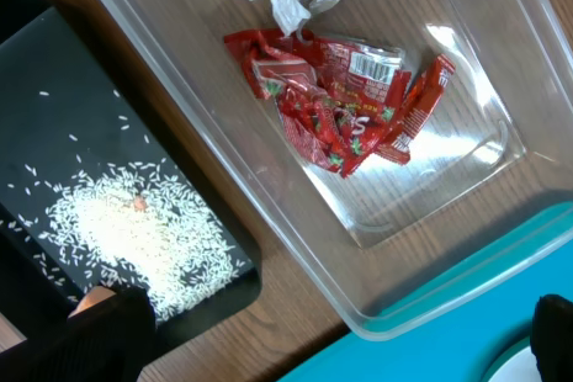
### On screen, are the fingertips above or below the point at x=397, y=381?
Above.

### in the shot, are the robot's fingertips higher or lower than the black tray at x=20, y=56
Lower.

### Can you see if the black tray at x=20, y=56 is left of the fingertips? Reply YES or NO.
YES.

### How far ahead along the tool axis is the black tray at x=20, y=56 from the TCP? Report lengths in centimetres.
22.6 centimetres.

